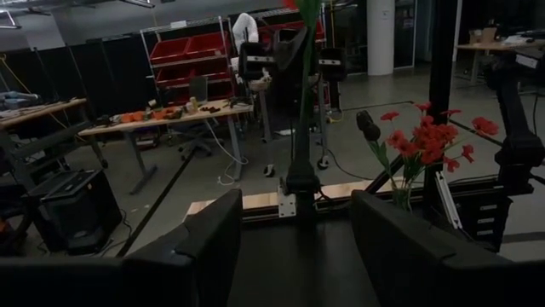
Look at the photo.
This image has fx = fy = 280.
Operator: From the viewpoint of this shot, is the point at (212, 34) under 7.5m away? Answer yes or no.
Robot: yes
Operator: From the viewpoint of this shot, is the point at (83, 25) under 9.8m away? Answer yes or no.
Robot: yes
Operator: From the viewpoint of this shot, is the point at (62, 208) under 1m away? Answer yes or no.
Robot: no
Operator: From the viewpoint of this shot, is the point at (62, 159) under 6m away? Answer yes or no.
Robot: yes
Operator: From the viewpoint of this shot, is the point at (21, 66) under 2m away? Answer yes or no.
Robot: no
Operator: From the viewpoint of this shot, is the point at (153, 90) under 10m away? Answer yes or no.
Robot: yes
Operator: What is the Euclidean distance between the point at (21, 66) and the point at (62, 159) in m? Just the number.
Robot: 2.20
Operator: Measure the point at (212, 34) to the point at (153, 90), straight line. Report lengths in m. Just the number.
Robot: 1.37
